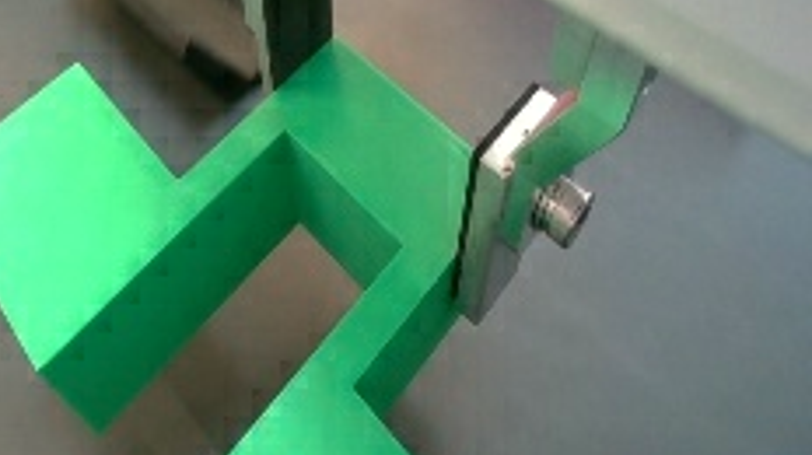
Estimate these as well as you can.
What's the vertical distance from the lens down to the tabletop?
17.6 cm

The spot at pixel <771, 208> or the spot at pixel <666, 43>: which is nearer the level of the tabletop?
the spot at pixel <771, 208>

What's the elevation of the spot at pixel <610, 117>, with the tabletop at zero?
10.8 cm

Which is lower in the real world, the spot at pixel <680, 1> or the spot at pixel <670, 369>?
the spot at pixel <670, 369>

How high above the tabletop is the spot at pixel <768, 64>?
14.0 cm

